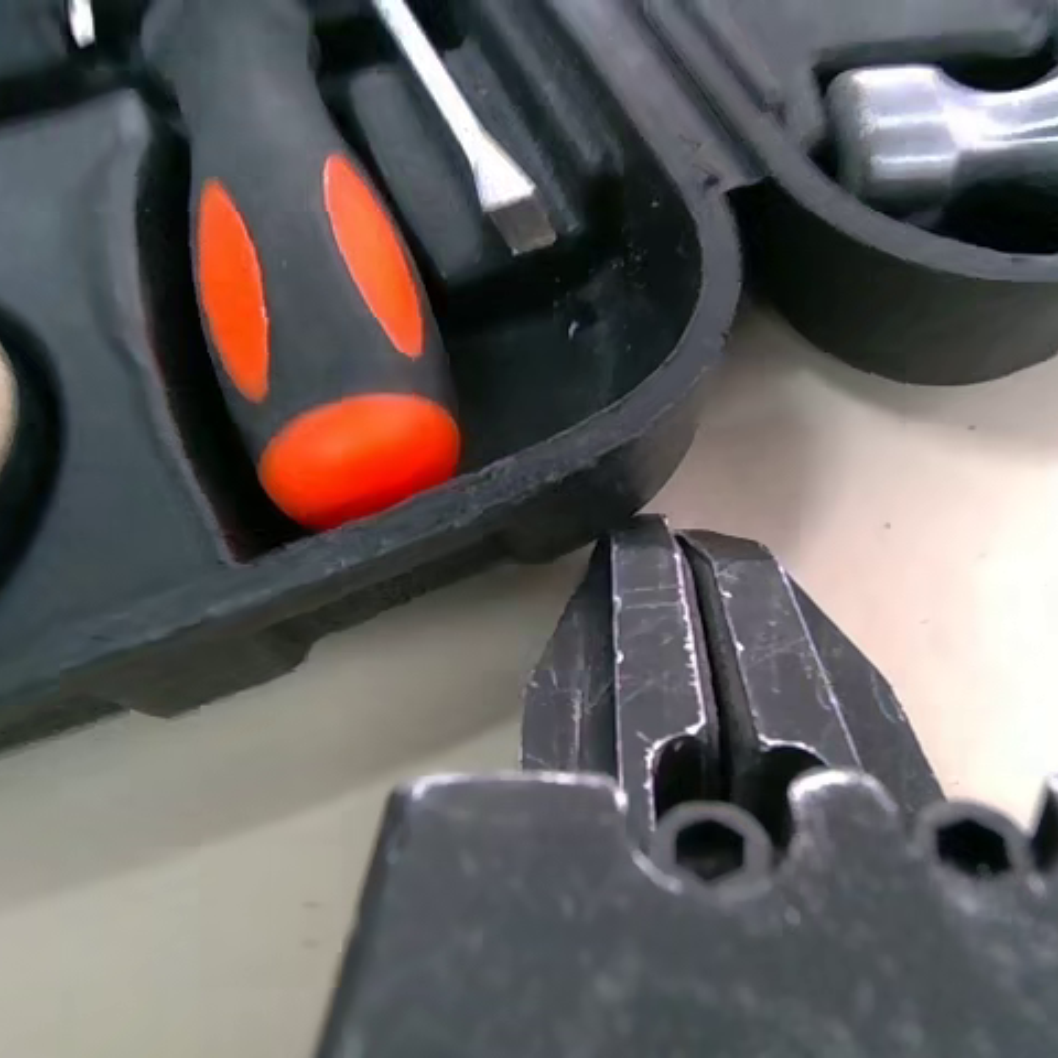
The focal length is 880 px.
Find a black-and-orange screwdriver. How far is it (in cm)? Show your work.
Location: (318, 318)
Edges: (197, 281), (389, 216)
Size in the image = sqrt((389 - 197)**2 + (281 - 216)**2) = 203 px
Actual size ~ 2.4 cm
Distance from the camera = focal length * actual size / size in the image = 880 * 2.4 / 203 = 10.4 cm
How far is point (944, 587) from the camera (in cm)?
11.0
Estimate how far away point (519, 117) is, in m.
0.121
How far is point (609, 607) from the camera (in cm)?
7.9
